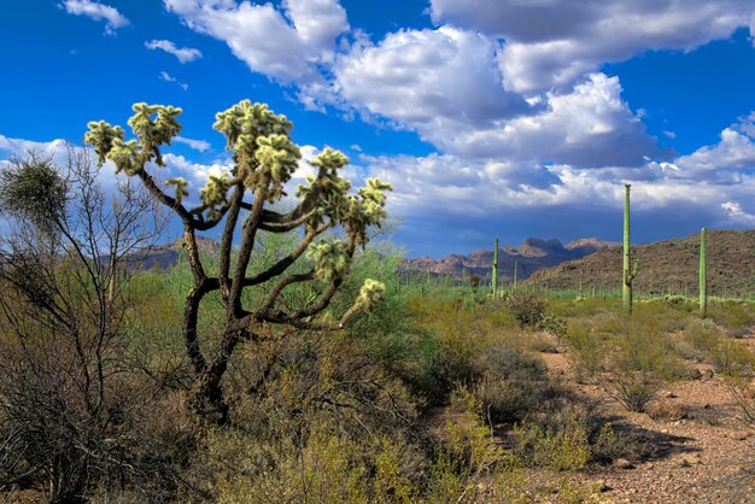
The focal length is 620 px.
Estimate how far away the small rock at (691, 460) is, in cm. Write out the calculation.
Endpoints: (678, 462), (702, 458)
Real span ≈ 31.9 cm
Span in the image = √((702 - 678)² + (462 - 458)²) = 24 px
Distance from the camera = focal length × real span / span in the image = 620 × 31.9 / 24 = 824.1 cm
